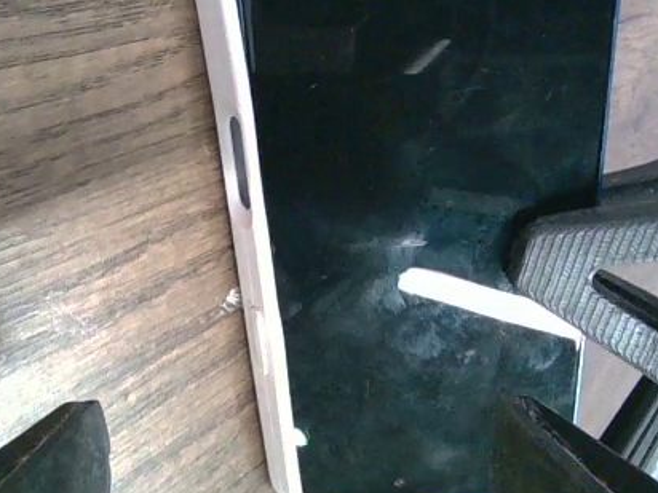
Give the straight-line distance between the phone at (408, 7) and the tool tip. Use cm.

7.9cm

